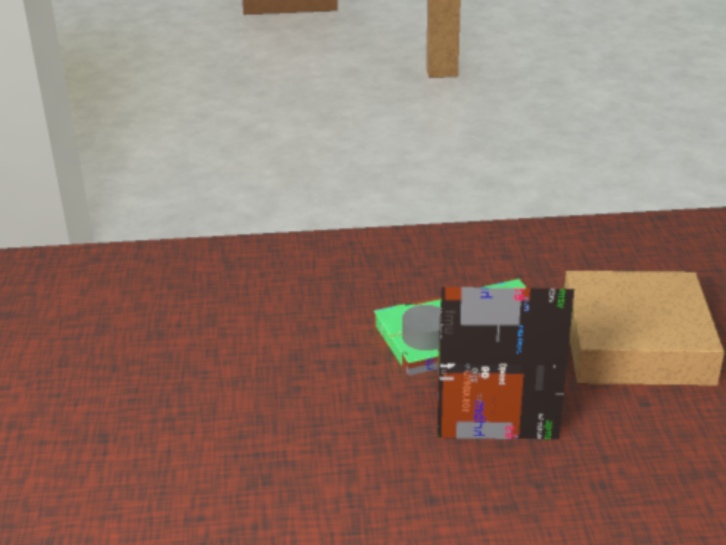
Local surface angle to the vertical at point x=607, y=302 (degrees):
90
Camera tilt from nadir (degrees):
58
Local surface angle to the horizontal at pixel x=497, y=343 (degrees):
90
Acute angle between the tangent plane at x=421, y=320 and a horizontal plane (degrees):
0
